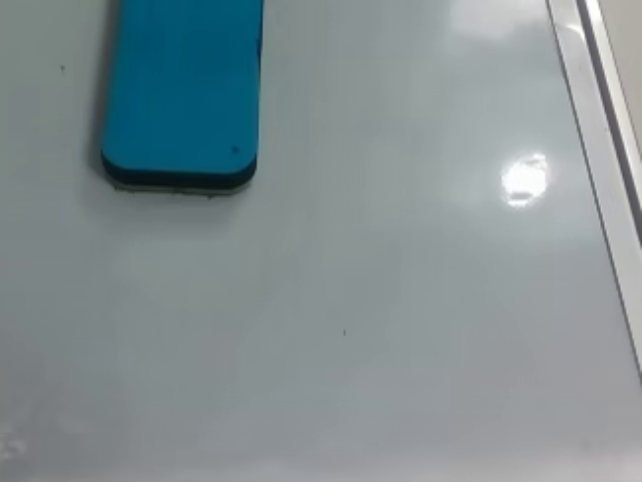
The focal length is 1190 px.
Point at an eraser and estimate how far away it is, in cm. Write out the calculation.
Position in the image: (182, 46)
Opposite edges: (113, 41), (261, 47)
Apparent size = √((261 − 113)² + (47 − 41)²) = 148 px
Physical size ≈ 5.0 cm
Distance from the camera = focal length × physical size ÷ apparent size = 1190 × 5.0 ÷ 148 = 40.2 cm
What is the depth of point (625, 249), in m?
0.377
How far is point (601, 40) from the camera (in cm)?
42.0
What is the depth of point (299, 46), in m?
0.420
